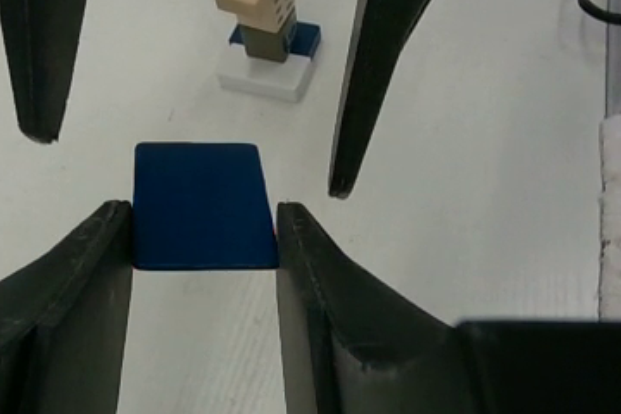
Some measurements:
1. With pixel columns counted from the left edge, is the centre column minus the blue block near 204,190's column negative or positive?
positive
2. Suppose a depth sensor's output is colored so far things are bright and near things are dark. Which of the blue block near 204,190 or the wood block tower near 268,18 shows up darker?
the blue block
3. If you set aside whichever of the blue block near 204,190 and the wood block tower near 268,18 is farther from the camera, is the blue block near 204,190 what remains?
yes
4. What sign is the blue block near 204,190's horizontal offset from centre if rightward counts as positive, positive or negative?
negative
